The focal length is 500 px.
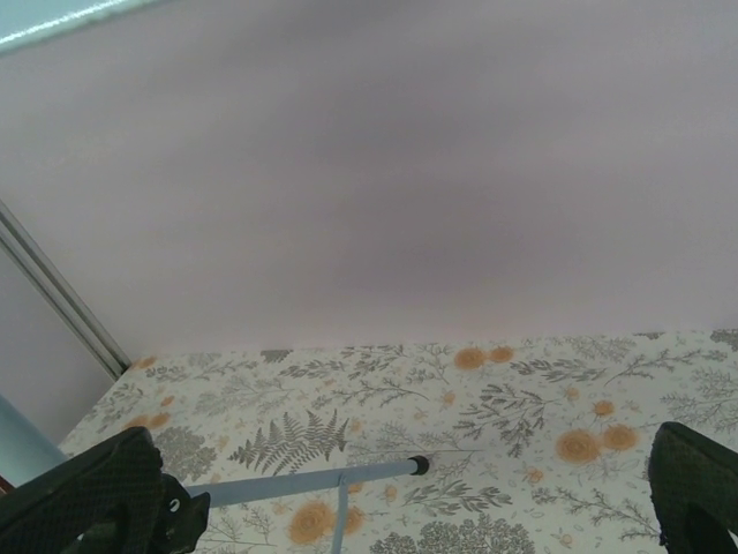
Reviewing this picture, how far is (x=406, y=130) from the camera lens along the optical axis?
505 millimetres

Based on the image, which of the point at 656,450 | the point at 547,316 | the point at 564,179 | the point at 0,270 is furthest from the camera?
the point at 0,270

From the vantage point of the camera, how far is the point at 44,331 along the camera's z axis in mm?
813

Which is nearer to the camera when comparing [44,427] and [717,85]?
[717,85]

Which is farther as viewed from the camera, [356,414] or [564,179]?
[356,414]

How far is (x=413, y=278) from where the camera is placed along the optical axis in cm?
61.6

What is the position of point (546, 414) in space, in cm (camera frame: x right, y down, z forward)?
(18.9, 14.7, 51.3)

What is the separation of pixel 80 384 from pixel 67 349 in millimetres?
65

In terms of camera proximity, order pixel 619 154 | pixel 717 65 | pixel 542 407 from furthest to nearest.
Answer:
pixel 542 407
pixel 619 154
pixel 717 65

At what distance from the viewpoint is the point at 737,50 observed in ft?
1.24

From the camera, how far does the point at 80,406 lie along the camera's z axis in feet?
2.80

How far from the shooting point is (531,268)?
55.5 centimetres

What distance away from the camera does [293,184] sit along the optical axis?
58.7 centimetres

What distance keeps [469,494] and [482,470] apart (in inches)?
1.13

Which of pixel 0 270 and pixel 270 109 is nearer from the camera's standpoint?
pixel 270 109

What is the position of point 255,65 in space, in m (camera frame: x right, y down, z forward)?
(-0.115, -0.216, 0.514)

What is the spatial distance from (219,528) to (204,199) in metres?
0.39

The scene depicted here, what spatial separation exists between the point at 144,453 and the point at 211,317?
0.72 meters

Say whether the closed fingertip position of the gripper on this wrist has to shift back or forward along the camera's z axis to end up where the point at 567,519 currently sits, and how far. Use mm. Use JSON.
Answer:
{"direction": "forward", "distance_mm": 323}

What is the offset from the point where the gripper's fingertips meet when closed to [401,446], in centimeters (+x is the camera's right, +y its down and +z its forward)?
(2.9, 15.2, 44.9)

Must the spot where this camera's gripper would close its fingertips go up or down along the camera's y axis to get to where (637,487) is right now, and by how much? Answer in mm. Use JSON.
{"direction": "down", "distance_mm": 151}

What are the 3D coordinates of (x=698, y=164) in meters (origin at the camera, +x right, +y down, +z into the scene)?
(0.303, -0.104, 0.436)

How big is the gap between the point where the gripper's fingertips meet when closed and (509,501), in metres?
0.41

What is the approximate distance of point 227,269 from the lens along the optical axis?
0.71 meters

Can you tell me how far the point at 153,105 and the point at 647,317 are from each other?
61.5 cm

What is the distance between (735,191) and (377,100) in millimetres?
350

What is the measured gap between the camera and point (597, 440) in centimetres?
46.8
